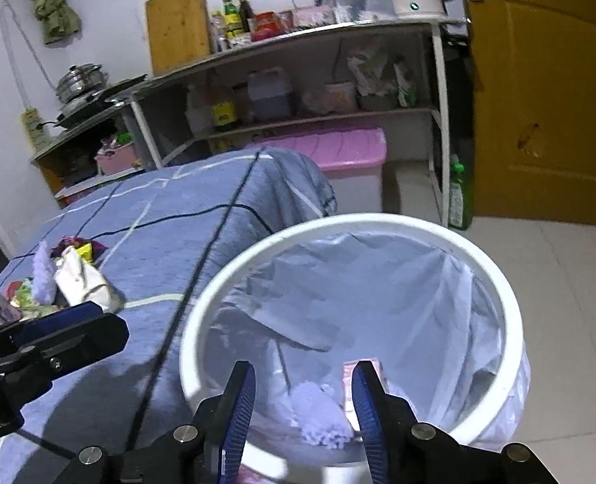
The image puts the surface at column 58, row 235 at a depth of 519 mm.
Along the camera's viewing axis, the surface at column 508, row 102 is 825 mm out.
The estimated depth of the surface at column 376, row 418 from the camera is 80 mm.
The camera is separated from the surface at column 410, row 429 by 72 mm.
